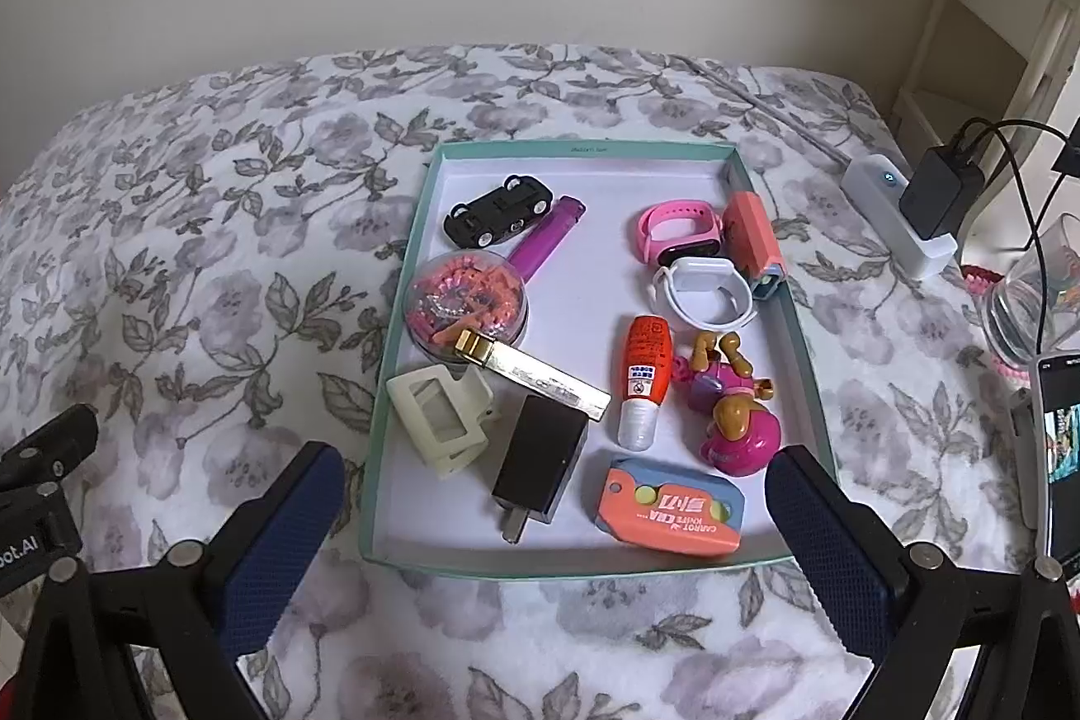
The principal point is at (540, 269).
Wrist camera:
### Relative to the camera, what is the 3D location of the cream clip? Give three values in m along the axes x right, y down, z forward.
-0.054, 0.059, 0.248

### so where's the black charger relative to the camera? x, y, z please, in m, axes x right, y down, z forward.
-0.006, 0.068, 0.221

### What is the 3D position of the black toy car relative to the camera, given as x, y, z in m with axes x right, y down, z forward?
-0.036, -0.059, 0.335

